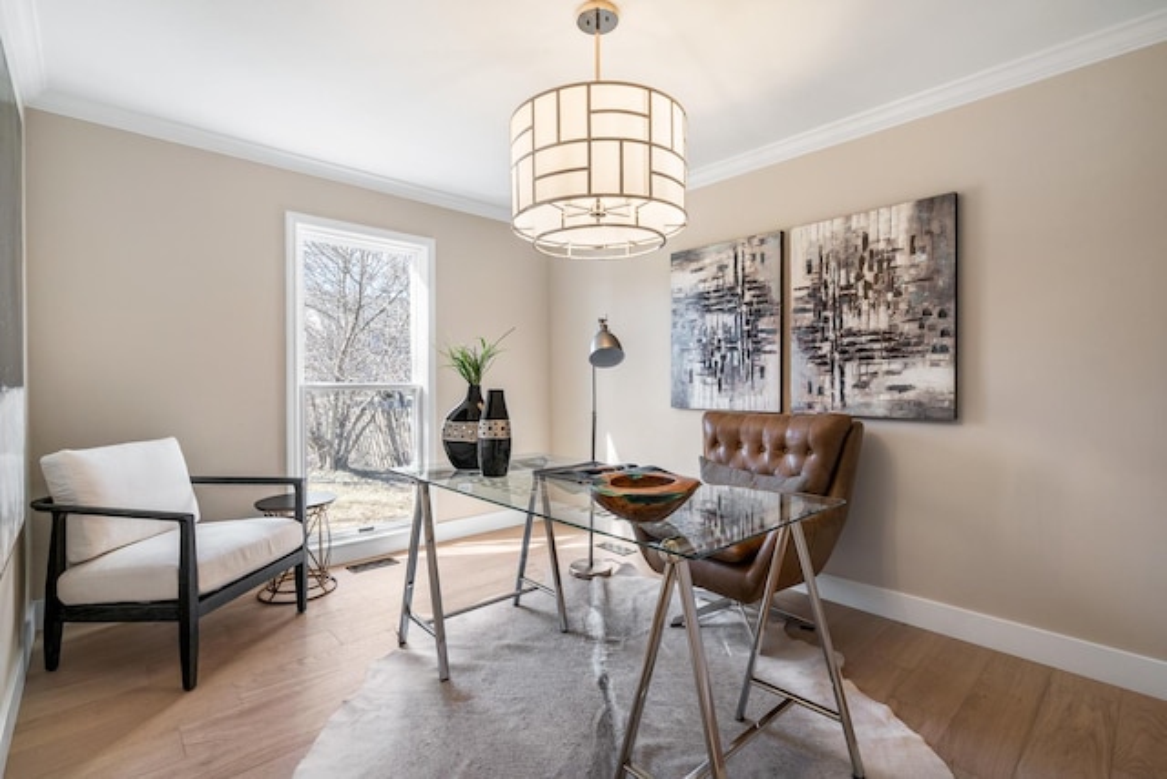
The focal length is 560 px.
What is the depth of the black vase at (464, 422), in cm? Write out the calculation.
Endpoints: (470, 385), (463, 470)
True size ≈ 37.3 cm
Size in pixels = √((470 - 463)² + (470 - 385)²) = 85 px
Depth = focal length × true size / size in pixels = 560 × 37.3 / 85 = 245.7 cm
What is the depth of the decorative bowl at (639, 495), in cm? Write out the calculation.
Endpoints: (592, 485), (700, 484)
True size ≈ 29.7 cm
Size in pixels = √((700 - 592)² + (485 - 484)²) = 108 px
Depth = focal length × true size / size in pixels = 560 × 29.7 / 108 = 154.0 cm
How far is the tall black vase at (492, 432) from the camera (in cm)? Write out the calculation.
Endpoints: (495, 388), (494, 477)
True size ≈ 36.6 cm
Size in pixels = √((495 - 494)² + (477 - 388)²) = 89 px
Depth = focal length × true size / size in pixels = 560 × 36.6 / 89 = 230.3 cm
